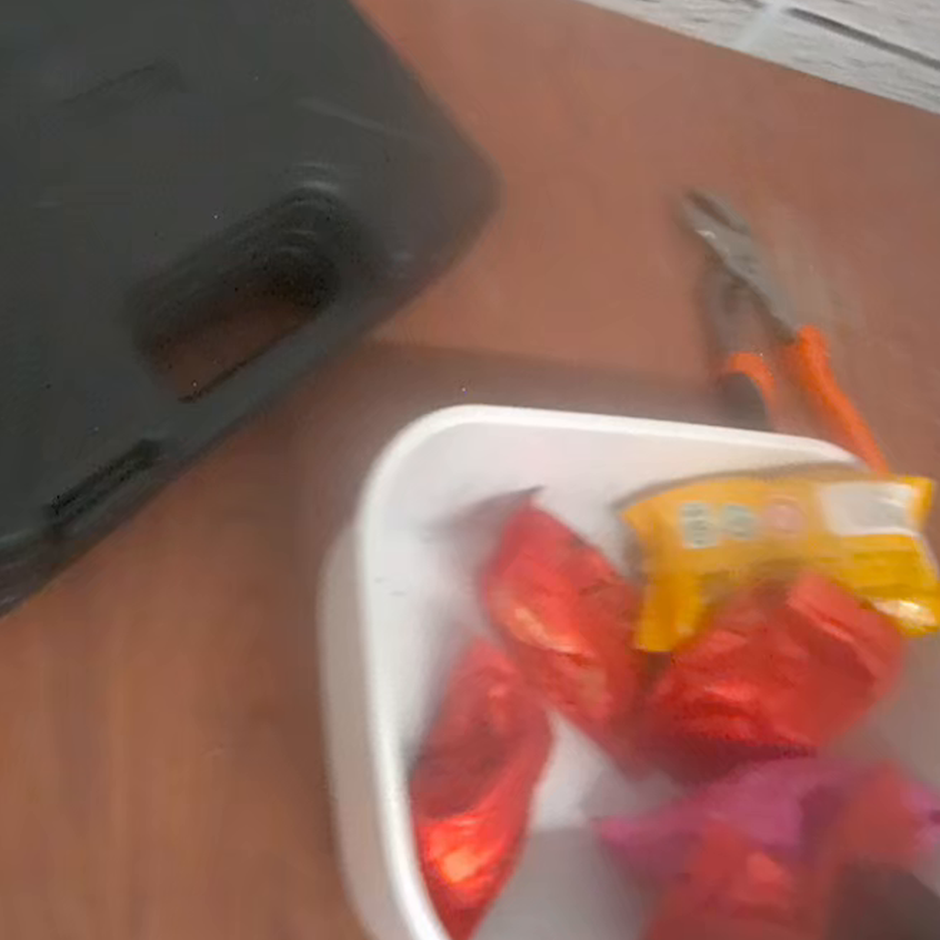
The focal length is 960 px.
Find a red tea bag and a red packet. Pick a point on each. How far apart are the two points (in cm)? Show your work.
Red tea bag: pixel (555, 588), depth ≈ 34.4 cm
Red packet: pixel (794, 659), depth ≈ 33.0 cm
Gap across the image ≈ 8.2 cm
Depth gap = 34.4 − 33.0 = 1.4 cm
Total distance = √(gap across the image² + depth gap²) = √(8.2² + 1.4²) = 8.3 cm
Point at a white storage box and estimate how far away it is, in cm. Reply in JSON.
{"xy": [440, 492], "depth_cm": 33.6}
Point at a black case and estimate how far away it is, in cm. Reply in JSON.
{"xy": [0, 122], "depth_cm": 28.4}
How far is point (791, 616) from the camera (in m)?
0.327
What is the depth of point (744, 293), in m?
0.504
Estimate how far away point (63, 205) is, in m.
0.280
